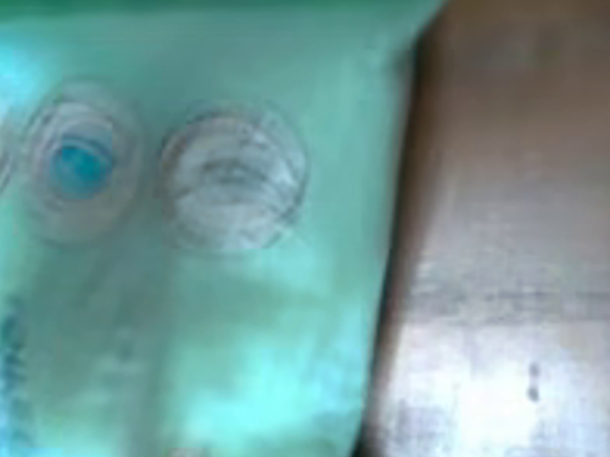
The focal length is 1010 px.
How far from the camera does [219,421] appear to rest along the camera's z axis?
4.53 inches

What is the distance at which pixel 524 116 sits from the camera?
11.3cm

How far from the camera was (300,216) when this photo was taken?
10.9 centimetres

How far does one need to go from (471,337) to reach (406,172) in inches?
0.88

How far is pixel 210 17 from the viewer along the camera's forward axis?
4.10 inches

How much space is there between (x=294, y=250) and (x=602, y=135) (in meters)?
0.036

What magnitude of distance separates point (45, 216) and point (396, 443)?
58mm

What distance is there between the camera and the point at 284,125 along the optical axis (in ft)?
0.346

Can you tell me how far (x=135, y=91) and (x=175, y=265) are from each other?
0.019m

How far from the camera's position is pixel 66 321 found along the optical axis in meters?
0.106

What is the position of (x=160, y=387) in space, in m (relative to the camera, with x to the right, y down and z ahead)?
(-0.016, 0.017, 0.110)

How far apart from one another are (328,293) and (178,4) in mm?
35

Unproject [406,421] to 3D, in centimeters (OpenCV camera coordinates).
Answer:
(1.3, 2.5, 13.3)

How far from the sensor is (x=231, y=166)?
0.105m

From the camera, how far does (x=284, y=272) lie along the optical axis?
0.110 metres

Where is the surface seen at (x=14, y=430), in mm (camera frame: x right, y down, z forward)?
(-32, 22, 109)

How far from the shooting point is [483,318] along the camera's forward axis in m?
0.124

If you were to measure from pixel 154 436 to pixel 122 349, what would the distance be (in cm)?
1.1
